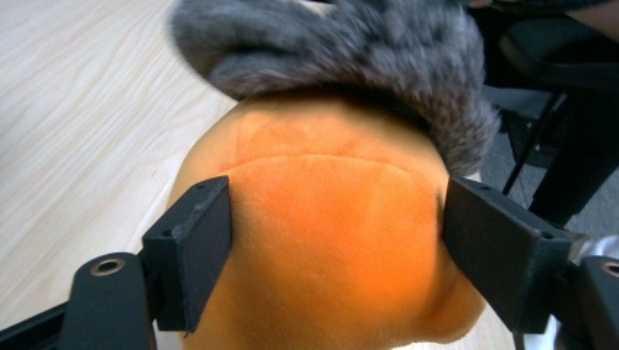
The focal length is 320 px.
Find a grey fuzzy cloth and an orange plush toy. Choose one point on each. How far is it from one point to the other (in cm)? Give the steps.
Grey fuzzy cloth: pixel (399, 47), depth ≈ 9.4 cm
Orange plush toy: pixel (337, 148), depth ≈ 8.7 cm
Difference in the image plane ≈ 3.6 cm
Depth difference = 9.4 - 8.7 = 0.7 cm
Straight-line distance = sqrt(difference in the image plane^2 + depth difference^2) = sqrt(3.6^2 + 0.7^2) = 3.7 cm
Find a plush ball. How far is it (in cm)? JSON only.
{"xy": [342, 279], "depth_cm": 8.5}
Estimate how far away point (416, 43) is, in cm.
9.4
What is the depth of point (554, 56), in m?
0.276
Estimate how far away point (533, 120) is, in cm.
133.7
